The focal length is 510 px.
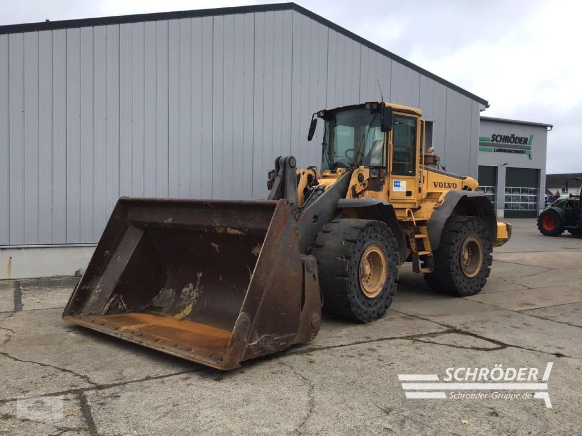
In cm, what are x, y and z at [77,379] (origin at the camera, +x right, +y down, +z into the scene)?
(-169, 127, 401)

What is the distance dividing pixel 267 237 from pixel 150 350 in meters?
1.60

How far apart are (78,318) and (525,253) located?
39.7 ft

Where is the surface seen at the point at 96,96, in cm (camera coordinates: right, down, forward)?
(-351, -220, 918)

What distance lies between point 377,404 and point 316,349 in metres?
1.27

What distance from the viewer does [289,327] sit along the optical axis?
4.48 metres

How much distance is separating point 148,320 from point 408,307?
3.49 m

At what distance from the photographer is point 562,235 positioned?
19.9 metres

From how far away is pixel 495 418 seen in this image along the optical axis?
3422 millimetres

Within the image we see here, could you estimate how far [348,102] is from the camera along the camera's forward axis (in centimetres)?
1188

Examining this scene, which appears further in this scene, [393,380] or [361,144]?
[361,144]

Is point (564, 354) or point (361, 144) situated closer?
point (564, 354)

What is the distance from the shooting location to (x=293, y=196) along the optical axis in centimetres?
580

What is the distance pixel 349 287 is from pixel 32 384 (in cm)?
310

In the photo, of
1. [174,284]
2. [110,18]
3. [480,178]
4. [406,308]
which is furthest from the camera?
[480,178]

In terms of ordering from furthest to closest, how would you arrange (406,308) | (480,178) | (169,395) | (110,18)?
(480,178), (110,18), (406,308), (169,395)

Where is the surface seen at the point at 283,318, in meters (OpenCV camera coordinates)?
(-0.07, 0.87, 4.41)

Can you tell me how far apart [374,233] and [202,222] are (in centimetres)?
197

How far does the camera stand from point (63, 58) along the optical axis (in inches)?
352

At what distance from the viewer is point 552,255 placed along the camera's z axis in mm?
13164

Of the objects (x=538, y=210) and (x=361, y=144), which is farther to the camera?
(x=538, y=210)

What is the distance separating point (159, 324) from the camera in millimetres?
5102

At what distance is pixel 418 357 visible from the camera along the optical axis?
4.64 metres
